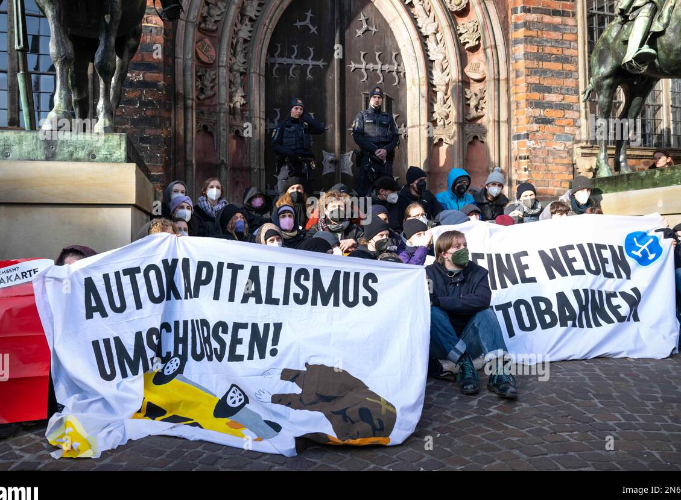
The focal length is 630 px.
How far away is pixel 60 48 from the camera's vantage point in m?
5.19

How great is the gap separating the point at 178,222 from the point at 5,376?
274 cm

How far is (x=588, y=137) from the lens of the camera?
10690 mm

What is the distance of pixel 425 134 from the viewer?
1078 cm

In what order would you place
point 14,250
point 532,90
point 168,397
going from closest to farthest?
point 168,397 < point 14,250 < point 532,90

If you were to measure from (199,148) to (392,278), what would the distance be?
244 inches

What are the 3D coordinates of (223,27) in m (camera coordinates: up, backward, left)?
(3.47, -9.67, 1.82)

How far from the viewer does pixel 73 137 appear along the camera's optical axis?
530cm

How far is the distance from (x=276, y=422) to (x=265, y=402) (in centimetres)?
19

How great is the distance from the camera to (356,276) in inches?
173

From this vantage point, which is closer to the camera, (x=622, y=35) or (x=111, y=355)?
(x=111, y=355)

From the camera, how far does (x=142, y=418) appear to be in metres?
3.81

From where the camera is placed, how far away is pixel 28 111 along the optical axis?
5.78m

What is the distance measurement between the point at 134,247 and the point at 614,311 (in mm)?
4263

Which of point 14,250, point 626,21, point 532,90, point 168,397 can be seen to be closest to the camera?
point 168,397

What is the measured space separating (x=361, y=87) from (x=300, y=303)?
7.48m

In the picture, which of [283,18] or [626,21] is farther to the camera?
[283,18]

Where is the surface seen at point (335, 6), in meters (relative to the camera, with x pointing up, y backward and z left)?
(4.26, -10.85, 0.08)

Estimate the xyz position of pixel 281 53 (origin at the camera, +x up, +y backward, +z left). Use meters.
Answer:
(3.35, -10.58, 0.99)

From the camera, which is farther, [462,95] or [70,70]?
[462,95]

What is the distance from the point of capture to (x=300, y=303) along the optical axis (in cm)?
425

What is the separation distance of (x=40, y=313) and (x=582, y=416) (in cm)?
354

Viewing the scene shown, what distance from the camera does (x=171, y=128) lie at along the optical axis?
924 centimetres
